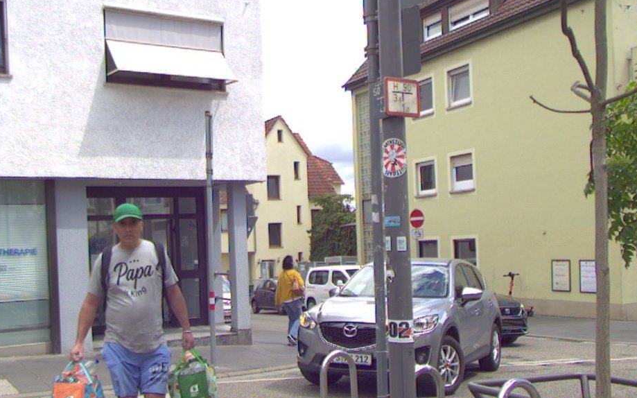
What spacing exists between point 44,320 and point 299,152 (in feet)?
116

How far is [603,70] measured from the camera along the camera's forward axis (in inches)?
198

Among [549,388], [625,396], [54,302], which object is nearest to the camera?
[625,396]

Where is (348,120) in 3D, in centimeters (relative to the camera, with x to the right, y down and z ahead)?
(120, -318, 2978)

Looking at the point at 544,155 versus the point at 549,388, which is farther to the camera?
the point at 544,155

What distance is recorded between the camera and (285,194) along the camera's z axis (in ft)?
147

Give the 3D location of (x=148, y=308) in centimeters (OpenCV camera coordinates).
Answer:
(-118, 73, 462)

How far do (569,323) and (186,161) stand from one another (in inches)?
423

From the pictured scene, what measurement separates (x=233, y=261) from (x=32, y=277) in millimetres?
3699

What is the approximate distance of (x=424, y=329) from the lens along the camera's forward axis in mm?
7889

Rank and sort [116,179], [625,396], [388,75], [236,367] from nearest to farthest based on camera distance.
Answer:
1. [388,75]
2. [625,396]
3. [236,367]
4. [116,179]

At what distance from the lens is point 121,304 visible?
14.5ft

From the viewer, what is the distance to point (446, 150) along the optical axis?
81.8ft

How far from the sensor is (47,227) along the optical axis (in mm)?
10541

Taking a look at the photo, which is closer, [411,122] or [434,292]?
[434,292]

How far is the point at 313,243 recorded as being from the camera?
4292 cm

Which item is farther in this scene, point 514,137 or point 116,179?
point 514,137

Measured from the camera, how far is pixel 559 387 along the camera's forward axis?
8.38m

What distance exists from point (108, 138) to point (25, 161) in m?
1.41

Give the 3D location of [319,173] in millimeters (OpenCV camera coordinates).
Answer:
(-11, -1675, 48345)

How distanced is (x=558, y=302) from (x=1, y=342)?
16.1m

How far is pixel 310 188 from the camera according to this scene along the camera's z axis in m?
46.6

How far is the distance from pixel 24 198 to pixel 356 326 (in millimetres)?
5941
